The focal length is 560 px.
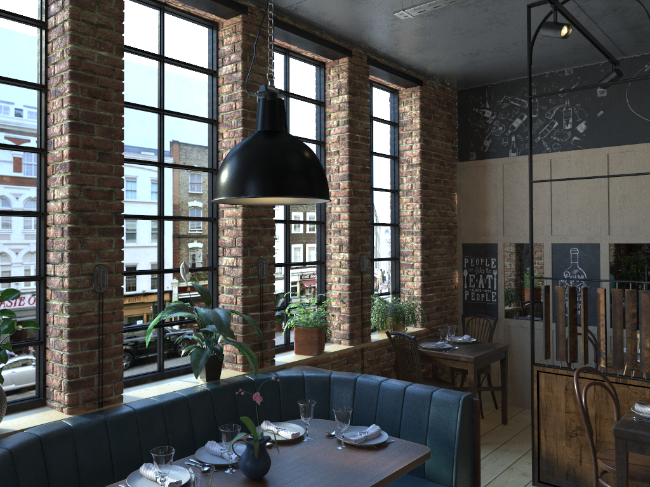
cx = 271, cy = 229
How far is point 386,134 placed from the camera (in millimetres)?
5580

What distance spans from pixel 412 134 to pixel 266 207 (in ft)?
7.77

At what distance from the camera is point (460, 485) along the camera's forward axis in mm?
3022

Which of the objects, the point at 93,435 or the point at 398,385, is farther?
the point at 398,385

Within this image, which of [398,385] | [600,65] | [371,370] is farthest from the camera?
[600,65]

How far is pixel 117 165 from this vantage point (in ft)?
9.96

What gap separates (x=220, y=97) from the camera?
3871 mm

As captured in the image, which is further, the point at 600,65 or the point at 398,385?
the point at 600,65

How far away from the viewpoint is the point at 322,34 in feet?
14.3

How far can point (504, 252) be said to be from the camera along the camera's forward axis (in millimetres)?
5718

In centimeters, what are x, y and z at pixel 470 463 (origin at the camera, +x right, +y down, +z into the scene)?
(111, 131, 311)

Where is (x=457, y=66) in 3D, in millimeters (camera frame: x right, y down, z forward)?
(1745, -1537, 5276)

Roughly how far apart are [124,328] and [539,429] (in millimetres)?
2858

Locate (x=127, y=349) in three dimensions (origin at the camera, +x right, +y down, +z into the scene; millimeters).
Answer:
(-870, 727, 3385)

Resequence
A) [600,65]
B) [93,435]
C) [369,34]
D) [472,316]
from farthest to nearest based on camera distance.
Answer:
[472,316] → [600,65] → [369,34] → [93,435]

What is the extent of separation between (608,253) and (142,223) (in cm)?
419

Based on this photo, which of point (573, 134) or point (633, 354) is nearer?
point (633, 354)

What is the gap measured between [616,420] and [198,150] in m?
3.09

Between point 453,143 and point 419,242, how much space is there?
1.28 m

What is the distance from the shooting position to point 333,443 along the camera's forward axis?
9.28 feet

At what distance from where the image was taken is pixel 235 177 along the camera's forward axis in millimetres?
2272

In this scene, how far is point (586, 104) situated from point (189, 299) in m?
4.14

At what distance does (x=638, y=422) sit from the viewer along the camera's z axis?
9.64 ft
